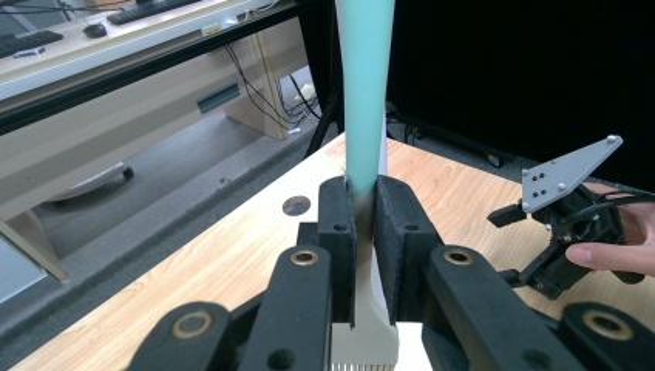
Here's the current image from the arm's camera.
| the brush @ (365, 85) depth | 8.1 cm. |
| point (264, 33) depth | 157.4 cm. |
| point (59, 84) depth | 109.2 cm. |
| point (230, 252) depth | 51.8 cm. |
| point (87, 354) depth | 41.8 cm. |
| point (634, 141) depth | 113.2 cm. |
